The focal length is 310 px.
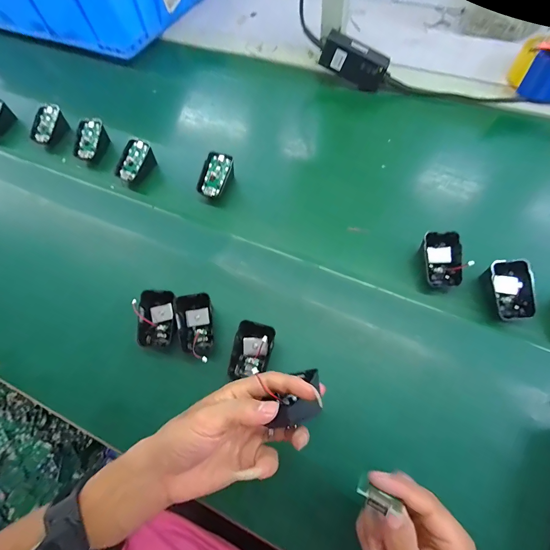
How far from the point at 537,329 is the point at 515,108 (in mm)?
404

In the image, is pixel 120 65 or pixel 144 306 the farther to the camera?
pixel 120 65

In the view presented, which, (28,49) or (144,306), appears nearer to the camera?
(144,306)

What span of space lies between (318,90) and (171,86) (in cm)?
36.9

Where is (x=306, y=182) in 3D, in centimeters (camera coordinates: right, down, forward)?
(7.3, -21.3, 71.1)

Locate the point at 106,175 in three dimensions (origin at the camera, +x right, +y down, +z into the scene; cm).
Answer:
(-30.7, -18.1, 56.2)

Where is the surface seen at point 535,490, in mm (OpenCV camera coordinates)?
(261, 216, 309)

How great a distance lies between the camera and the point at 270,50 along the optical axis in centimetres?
65.2

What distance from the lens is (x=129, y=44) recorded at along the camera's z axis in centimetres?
66.2

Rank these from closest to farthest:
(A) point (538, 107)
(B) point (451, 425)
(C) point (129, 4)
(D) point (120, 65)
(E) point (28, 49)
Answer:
(B) point (451, 425), (A) point (538, 107), (C) point (129, 4), (D) point (120, 65), (E) point (28, 49)

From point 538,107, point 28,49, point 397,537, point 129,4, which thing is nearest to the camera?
point 397,537

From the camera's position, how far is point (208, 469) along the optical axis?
0.256 metres

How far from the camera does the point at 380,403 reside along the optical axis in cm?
43.5

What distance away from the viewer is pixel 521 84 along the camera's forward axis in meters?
0.521

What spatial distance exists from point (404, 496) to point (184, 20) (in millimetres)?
973

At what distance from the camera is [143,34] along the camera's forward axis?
66.4 cm

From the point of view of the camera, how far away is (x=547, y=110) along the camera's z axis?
0.526 meters

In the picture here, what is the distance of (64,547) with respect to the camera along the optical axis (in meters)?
0.211

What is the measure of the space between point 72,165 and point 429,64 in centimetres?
70.2

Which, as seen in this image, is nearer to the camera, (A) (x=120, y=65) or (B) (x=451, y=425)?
(B) (x=451, y=425)

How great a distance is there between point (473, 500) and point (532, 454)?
0.254 feet

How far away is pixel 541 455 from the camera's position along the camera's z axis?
1.041 feet
